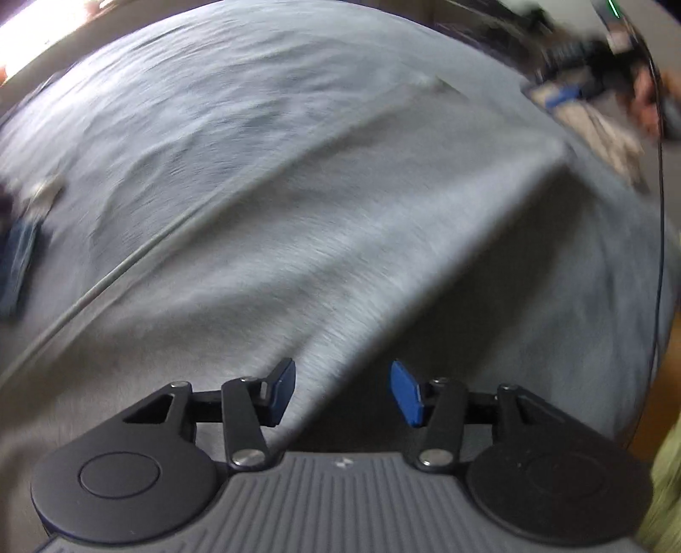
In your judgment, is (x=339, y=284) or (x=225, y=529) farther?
(x=339, y=284)

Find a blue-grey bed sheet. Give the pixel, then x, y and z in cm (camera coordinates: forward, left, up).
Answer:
(192, 106), at (35.4, 21.5, 24.9)

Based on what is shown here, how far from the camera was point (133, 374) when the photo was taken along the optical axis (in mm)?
178

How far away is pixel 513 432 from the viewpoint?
0.209 ft

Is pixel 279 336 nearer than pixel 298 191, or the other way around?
pixel 279 336

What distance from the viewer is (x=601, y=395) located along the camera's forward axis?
19.4 centimetres

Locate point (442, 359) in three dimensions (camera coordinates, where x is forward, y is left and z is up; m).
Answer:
(0.207, -0.066, -0.051)

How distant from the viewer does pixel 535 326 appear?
0.724 feet

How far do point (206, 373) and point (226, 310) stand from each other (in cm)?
4.4

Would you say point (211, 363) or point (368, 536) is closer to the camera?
point (368, 536)

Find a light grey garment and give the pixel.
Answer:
(341, 255)

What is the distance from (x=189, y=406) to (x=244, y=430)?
0.024 meters

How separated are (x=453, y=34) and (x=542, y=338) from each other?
1.747 metres

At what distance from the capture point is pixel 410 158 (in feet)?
0.971

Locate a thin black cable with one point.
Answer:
(662, 213)

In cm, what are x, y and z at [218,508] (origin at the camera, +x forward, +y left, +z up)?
(4.3, 2.3, -4.0)

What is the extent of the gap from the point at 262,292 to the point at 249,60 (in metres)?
0.463

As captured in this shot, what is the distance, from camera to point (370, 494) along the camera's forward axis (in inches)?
1.95

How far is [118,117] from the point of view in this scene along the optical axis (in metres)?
0.358

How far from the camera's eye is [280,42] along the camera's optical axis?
46.8 cm
